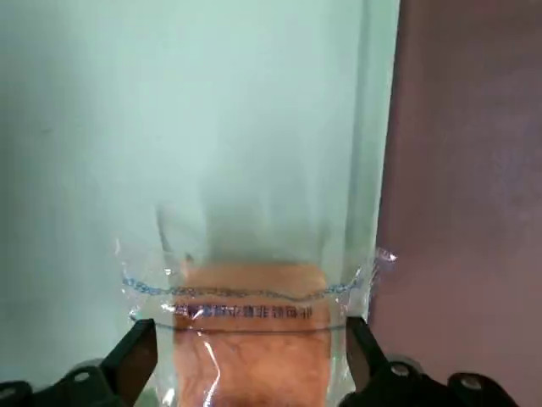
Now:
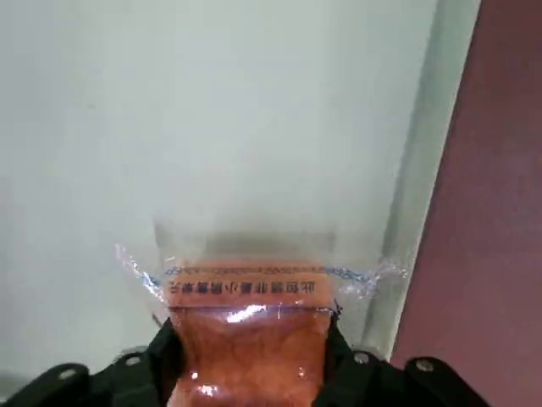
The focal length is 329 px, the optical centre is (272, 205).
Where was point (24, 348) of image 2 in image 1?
[31, 359]
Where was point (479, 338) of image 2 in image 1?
[451, 301]
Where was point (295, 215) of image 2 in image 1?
[257, 208]
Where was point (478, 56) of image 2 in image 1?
[413, 29]
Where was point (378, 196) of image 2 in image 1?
[333, 180]
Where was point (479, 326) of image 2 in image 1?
[450, 289]
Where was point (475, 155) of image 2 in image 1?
[424, 128]
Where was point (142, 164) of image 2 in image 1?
[105, 178]
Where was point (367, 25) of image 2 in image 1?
[297, 14]
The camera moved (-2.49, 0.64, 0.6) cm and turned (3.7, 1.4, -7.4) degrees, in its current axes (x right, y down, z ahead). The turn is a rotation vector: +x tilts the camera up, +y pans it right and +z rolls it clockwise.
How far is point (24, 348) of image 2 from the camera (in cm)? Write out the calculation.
Same point in image 1: (31, 359)
Lens distortion: small
With the camera's turn undone = (31, 359) rotated by (-3.7, -1.4, 7.4) degrees = (-10, 354)
Disparity in x = -10 − 24 = -34 px
Pixels from centre = -10 − 272 = -282 px
Depth = (focal length × move right − pixels from centre × move ahead) ÷ disparity = (329 × (-2.49) − (-282) × 0.6) ÷ (-34) = (-819.21 − (-169.2)) ÷ (-34) = -650.01 ÷ (-34) = 19.1 cm
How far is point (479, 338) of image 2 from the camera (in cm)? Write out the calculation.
Same point in image 1: (451, 301)
Lens distortion: small
With the camera's turn undone = (451, 301) rotated by (-3.7, -1.4, 7.4) degrees = (429, 345)
Disparity in x = 429 − 479 = -50 px
Pixels from centre = 429 − 272 = 157 px
Depth = (focal length × move right − pixels from centre × move ahead) ÷ disparity = (329 × (-2.49) − 157 × 0.6) ÷ (-50) = (-819.21 − 94.2) ÷ (-50) = -913.41 ÷ (-50) = 18.3 cm
